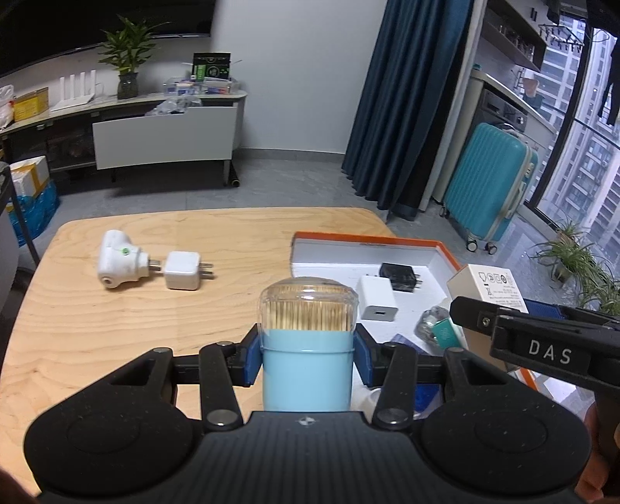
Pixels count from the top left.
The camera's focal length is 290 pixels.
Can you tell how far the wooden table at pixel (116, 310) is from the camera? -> Roughly 25.2 cm.
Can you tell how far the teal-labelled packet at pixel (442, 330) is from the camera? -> Roughly 23.7 cm.
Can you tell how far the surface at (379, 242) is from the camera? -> Roughly 35.6 cm.
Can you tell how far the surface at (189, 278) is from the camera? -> Roughly 29.1 cm.
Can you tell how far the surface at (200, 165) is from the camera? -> Roughly 135.2 cm.
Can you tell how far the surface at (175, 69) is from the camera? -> Roughly 102.7 cm.
